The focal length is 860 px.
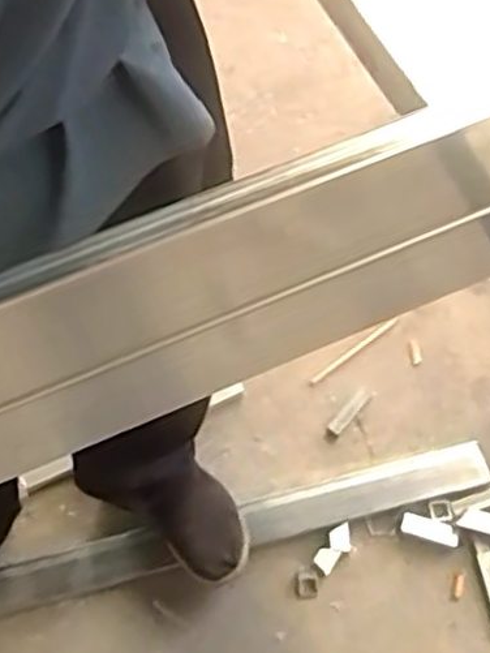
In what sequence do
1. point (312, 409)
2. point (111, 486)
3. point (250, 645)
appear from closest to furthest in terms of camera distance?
point (111, 486) → point (250, 645) → point (312, 409)

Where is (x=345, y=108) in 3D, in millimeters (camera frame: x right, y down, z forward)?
(198, -426, 1668)

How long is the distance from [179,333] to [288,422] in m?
0.245

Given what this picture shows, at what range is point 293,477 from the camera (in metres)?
1.291

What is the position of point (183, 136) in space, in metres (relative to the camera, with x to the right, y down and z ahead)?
(-0.037, -0.115, 0.514)

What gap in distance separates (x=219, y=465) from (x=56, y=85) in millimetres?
964

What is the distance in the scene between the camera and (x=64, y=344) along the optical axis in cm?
144.1

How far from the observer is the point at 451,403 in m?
1.349

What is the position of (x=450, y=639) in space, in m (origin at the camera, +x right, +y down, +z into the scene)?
(0.279, 0.424, 1.202)

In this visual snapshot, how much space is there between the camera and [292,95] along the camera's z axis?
1699mm

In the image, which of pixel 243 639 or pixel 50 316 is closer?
pixel 243 639

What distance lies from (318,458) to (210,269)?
36.3 centimetres

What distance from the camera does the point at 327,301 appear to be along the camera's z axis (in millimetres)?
1396

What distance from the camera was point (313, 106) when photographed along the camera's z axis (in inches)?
65.78

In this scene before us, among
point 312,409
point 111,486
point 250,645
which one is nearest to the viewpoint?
point 111,486

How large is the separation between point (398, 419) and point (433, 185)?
37.3 centimetres

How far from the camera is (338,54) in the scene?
1.718 meters

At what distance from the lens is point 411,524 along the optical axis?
1.242 metres

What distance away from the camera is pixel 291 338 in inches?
54.69

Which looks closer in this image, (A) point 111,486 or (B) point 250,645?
(A) point 111,486

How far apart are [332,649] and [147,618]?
0.258m

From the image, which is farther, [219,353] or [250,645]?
[219,353]

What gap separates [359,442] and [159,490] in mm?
324
